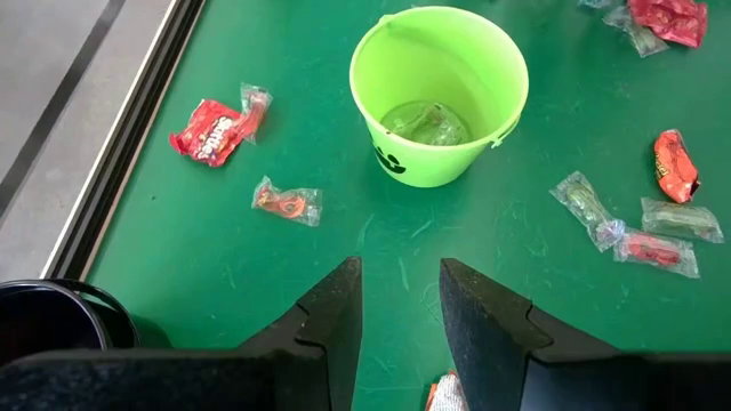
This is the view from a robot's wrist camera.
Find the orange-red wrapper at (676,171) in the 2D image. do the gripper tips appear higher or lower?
In the 2D image, the gripper tips appear lower than the orange-red wrapper at (676,171).
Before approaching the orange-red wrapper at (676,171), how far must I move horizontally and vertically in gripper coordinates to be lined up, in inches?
You'd move 12.0 inches right and 1.5 inches down.
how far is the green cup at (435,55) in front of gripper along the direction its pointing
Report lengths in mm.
304 millimeters or so.
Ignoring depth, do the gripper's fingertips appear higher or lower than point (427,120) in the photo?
In the photo, the gripper's fingertips appear lower than point (427,120).
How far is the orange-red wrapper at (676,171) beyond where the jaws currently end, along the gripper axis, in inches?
10.7 inches or so.
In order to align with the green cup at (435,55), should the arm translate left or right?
Hmm, right.
